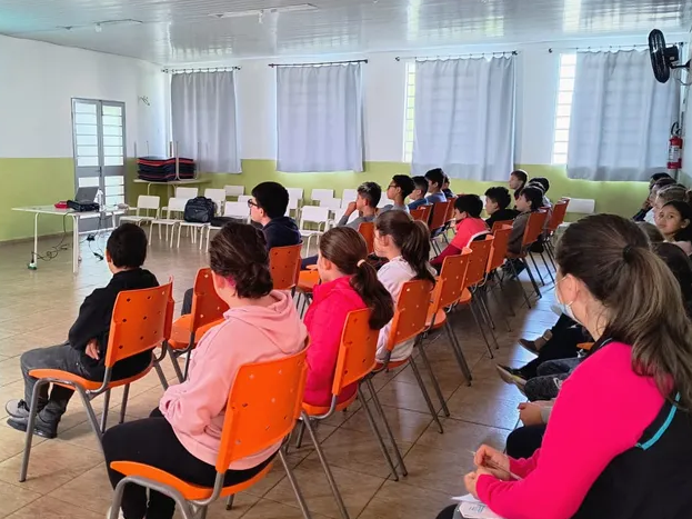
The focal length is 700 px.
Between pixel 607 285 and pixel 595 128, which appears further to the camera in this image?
pixel 595 128

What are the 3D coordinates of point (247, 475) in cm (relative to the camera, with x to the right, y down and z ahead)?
(-29, 63, 202)

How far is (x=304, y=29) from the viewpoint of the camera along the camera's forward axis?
863 cm

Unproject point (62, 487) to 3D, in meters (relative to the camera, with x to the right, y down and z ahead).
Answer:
(-1.14, 0.92, 2.74)

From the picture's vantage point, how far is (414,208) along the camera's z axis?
717 cm

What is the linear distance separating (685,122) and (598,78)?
1847 mm

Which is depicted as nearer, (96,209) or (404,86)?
(96,209)

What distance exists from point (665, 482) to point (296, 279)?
10.9ft

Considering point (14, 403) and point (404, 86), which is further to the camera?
point (404, 86)

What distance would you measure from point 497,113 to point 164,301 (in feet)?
25.9

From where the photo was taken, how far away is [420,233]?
3527mm

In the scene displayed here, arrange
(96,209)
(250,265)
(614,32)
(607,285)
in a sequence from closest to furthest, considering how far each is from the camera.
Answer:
(607,285) → (250,265) → (96,209) → (614,32)

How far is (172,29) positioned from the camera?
8.49 meters

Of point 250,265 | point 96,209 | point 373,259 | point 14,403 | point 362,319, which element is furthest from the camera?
point 96,209

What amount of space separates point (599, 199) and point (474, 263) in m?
5.99

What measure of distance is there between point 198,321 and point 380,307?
1.05 meters

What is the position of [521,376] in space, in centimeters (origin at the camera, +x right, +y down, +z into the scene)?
(81, 54, 337)

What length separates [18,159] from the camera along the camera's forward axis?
930cm

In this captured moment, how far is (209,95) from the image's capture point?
455 inches

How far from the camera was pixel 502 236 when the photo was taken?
17.5 feet

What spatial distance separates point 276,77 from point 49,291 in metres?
6.03

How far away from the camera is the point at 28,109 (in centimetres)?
939

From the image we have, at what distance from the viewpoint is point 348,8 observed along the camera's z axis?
292 inches
